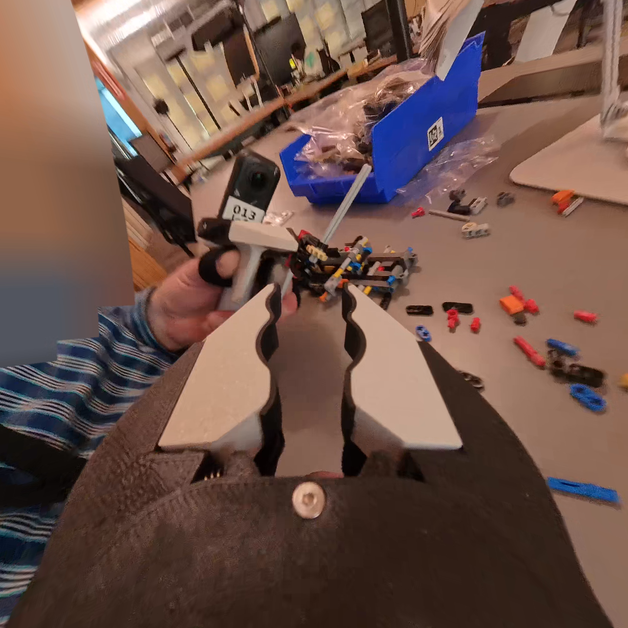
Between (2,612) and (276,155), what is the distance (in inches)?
46.66

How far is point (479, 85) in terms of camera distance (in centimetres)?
56.0

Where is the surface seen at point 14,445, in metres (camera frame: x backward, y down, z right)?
(-0.148, 0.073, -0.165)

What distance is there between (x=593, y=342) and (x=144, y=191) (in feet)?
3.66

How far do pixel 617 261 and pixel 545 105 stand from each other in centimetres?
34.1

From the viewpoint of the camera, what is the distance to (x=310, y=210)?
1.675ft

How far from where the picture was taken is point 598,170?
0.26 m

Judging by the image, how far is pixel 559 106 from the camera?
0.37m

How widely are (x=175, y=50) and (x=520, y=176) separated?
5812mm

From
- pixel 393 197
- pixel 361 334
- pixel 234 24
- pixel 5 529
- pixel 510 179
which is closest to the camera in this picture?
pixel 361 334

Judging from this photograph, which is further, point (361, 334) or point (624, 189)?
point (624, 189)

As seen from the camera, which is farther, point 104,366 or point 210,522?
point 104,366

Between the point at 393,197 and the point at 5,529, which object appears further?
the point at 393,197

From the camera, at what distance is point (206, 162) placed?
1.94 m

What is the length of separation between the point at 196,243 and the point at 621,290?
2.19m

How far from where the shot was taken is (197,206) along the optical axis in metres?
1.05

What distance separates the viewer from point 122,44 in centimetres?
431.8

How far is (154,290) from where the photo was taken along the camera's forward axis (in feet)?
0.96

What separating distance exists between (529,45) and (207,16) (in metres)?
2.13

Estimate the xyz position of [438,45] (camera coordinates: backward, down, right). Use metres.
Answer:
(-0.293, -0.288, 0.133)

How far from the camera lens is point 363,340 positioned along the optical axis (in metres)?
0.10

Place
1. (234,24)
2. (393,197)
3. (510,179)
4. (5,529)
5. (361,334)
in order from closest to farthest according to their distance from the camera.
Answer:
(361,334) → (5,529) → (510,179) → (393,197) → (234,24)

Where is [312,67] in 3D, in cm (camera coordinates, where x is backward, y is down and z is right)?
(-429.5, -389.7, -2.8)
